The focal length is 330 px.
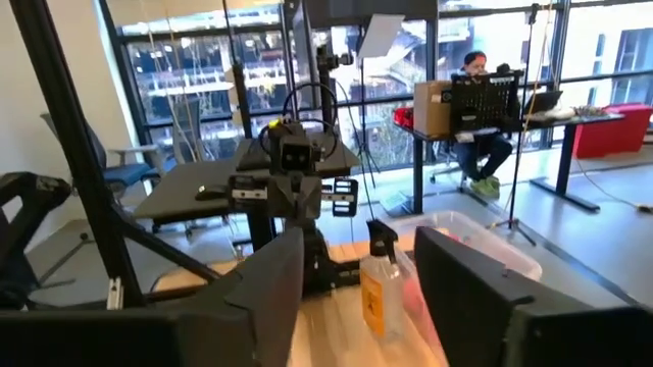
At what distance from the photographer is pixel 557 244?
2338 millimetres

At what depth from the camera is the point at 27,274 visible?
7.633ft

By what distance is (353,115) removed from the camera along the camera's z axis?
3.638 m

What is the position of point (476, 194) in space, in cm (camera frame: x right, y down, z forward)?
(140.7, 10.6, 322.1)

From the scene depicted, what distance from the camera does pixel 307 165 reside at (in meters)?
0.494

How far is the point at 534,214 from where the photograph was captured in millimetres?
2779

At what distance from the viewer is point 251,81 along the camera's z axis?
3.494 meters

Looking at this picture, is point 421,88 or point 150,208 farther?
point 421,88

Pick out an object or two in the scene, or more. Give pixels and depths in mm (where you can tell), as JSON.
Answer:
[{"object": "desk", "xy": [418, 132], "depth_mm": 2492}, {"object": "clear tub", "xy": [481, 245]}, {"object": "small bottle", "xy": [377, 285], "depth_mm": 554}]

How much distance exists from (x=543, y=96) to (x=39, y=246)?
4481mm

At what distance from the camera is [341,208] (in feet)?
1.616

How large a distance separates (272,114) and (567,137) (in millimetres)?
2856

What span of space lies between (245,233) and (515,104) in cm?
232.0

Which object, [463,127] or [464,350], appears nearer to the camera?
[464,350]

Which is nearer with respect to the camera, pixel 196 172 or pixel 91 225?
pixel 91 225

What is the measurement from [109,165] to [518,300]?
12.522 ft

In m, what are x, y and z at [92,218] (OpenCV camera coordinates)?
(-0.440, 0.065, 0.599)

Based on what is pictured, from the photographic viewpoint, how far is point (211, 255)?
2.553 m
